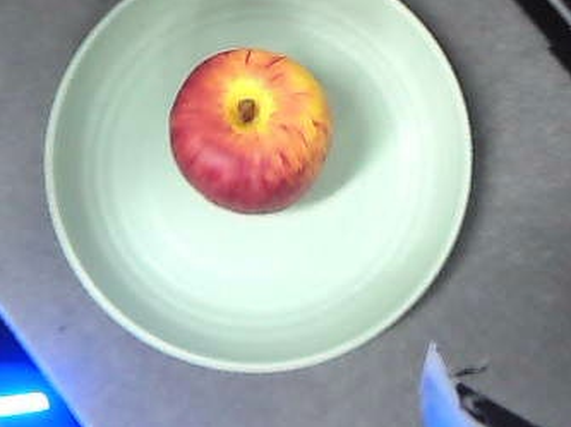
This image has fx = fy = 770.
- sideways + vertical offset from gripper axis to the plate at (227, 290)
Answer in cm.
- It's 1.2 centimetres right and 8.8 centimetres down in the gripper's frame.
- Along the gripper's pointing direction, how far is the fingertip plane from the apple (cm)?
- 19.7 centimetres from the fingertips.
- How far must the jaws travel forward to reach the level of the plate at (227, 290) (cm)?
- Estimated 23.1 centimetres.
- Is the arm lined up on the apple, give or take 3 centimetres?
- Yes
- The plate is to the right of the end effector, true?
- Yes
